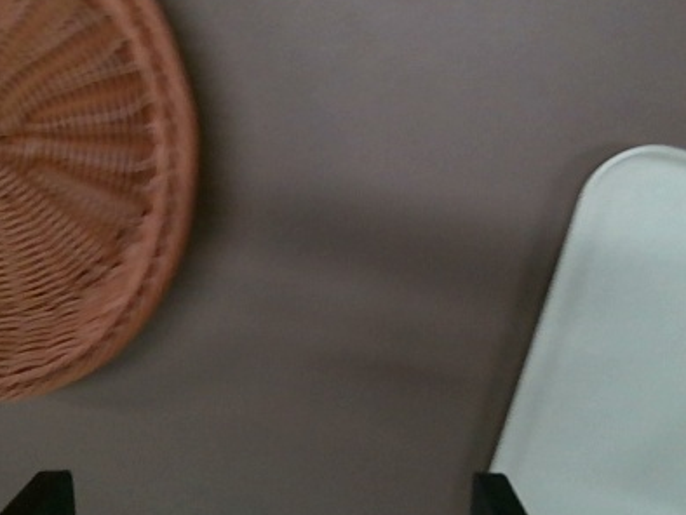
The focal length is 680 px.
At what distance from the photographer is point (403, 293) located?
39.0cm

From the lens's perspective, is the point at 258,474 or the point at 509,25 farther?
the point at 258,474

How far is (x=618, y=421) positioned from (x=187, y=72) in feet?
1.038

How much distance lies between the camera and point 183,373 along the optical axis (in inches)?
16.44

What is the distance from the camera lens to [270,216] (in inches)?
15.27

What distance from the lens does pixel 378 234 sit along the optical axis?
383 millimetres

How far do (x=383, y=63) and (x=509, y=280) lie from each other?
0.138m

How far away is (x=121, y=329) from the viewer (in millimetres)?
355

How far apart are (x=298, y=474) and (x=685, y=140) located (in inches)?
11.60

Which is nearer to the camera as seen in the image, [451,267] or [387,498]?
[451,267]

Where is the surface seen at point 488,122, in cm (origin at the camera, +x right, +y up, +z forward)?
(7.7, 7.2, 36.3)

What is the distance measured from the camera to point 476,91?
1.179 ft

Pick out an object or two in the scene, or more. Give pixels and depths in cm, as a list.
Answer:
- tray [672, 343]: 37.8 cm

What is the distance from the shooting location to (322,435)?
0.417 metres

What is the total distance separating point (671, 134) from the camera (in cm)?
35.4

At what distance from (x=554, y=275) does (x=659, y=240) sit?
5.7 cm

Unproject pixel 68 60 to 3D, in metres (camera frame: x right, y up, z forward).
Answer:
(-0.151, 0.109, 0.368)

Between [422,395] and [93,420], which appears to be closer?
[422,395]
